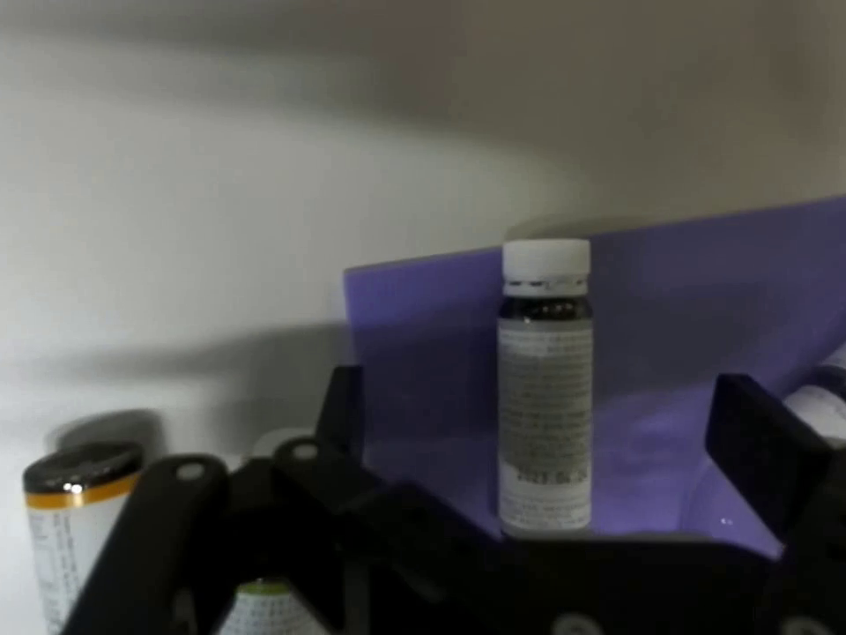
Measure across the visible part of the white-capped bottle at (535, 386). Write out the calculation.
Actual span: about 2.4 cm
Opposite edges: (498, 386), (592, 386)
Apparent span = 592 - 498 = 94 px
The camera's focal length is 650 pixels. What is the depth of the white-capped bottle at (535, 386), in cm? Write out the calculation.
Depth = focal length * actual span / apparent span = 650 * 2.4 / 94 = 16.6 cm
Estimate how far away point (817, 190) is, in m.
0.212
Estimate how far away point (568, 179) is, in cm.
18.2
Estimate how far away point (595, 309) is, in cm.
18.9
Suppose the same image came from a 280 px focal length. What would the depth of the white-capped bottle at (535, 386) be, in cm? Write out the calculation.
Depth = focal length * actual span / apparent span = 280 * 2.4 / 94 = 7.1 cm
